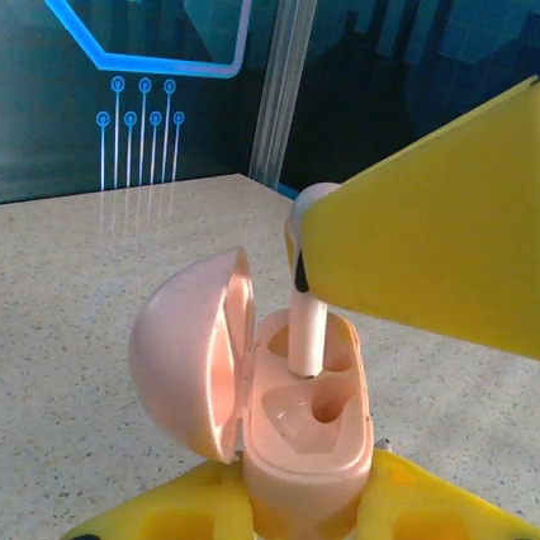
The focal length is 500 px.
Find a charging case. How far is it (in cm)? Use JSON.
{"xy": [304, 444], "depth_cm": 7.7}
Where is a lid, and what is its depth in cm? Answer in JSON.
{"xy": [190, 356], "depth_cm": 6.6}
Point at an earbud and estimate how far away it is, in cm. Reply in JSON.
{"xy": [307, 318], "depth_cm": 8.5}
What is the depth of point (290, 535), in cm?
7.4
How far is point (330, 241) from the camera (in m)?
0.072
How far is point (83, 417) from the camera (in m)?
0.305
